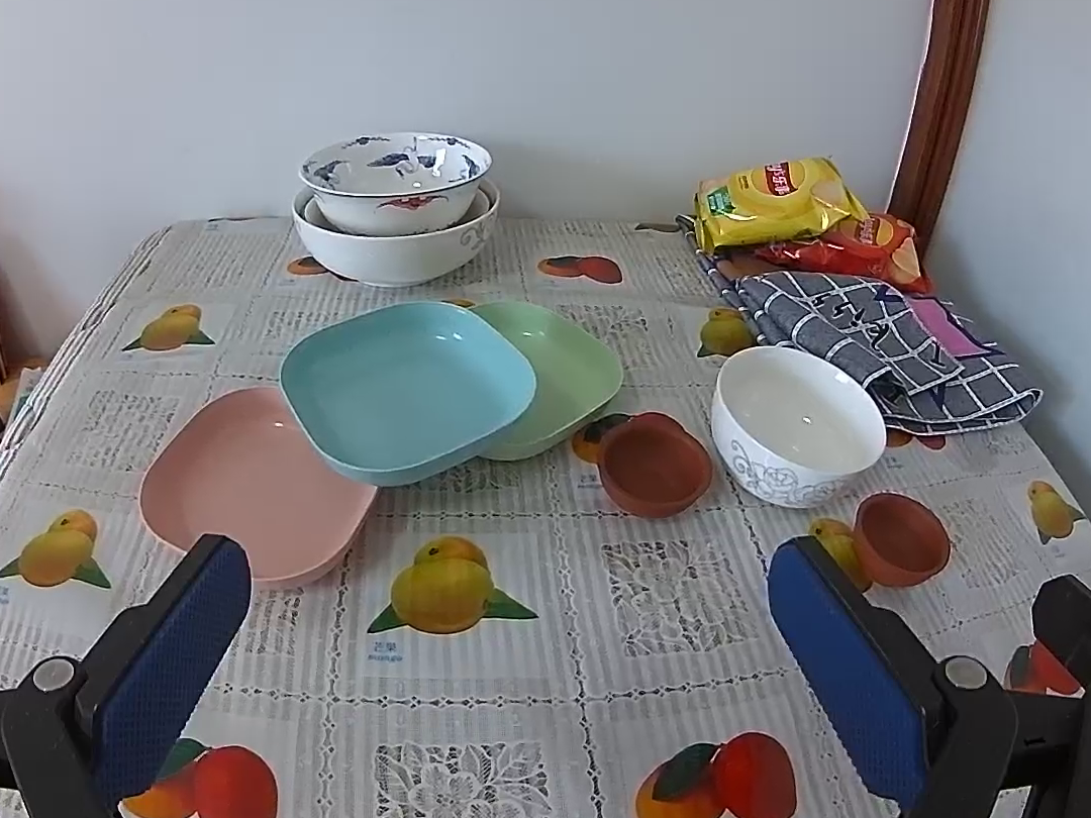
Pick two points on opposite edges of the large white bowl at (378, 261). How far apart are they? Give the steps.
Real size: about 17.1 cm
Opposite edges: (302, 241), (494, 231)
Size in the image = sqrt((494 - 302)^2 + (241 - 231)^2) = 192 px
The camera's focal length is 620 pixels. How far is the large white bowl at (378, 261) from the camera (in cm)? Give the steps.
Distance from the camera = focal length * real size / size in the image = 620 * 17.1 / 192 = 55.2 cm
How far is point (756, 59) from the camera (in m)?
0.626
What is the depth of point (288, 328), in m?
0.498
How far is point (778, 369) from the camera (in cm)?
41.7
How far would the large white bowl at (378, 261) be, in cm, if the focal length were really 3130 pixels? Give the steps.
Distance from the camera = focal length * real size / size in the image = 3130 * 17.1 / 192 = 278.8 cm
